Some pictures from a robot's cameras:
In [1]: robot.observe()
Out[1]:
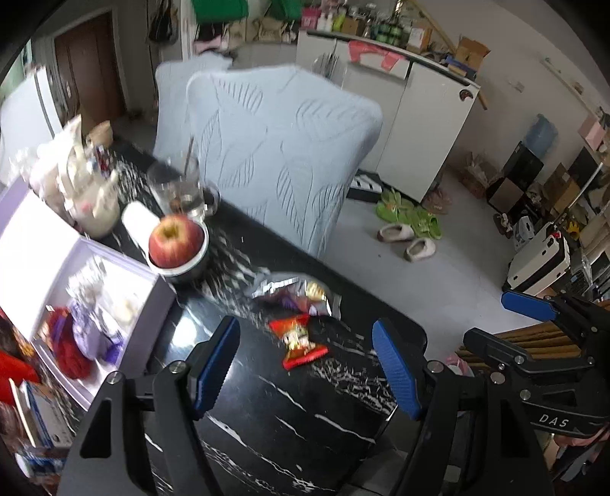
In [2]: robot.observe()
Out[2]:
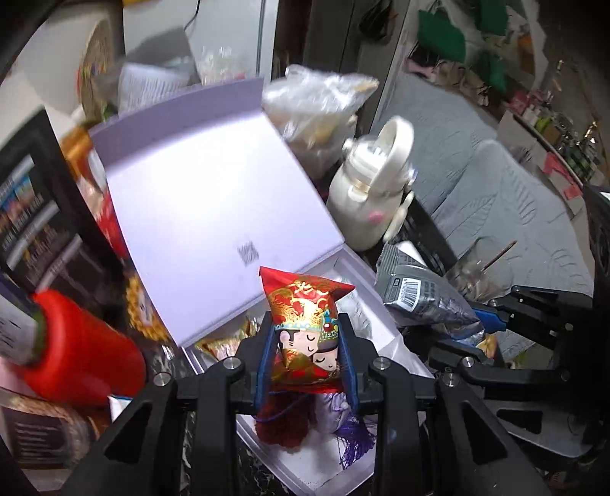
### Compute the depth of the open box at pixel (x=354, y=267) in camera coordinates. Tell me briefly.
Estimated at 29 cm.

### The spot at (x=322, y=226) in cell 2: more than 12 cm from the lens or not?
yes

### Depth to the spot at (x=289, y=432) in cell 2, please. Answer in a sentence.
It's about 17 cm away.

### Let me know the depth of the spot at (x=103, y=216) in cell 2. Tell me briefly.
About 23 cm.

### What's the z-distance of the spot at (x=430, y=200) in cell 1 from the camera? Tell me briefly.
154 cm from the camera.

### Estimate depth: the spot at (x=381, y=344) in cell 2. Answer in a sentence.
I'd say 28 cm.

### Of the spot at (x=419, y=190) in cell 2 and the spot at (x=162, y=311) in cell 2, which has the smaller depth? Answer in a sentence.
Pretty sure it's the spot at (x=162, y=311) in cell 2.

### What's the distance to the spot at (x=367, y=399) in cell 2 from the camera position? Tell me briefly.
Roughly 6 cm.

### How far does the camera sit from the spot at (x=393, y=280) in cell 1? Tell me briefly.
Depth: 121 cm.

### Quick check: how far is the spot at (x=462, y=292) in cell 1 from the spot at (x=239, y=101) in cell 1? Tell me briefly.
149 cm or so.

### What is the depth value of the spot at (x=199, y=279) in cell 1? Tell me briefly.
About 33 cm from the camera.

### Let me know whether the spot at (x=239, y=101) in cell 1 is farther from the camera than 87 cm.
no

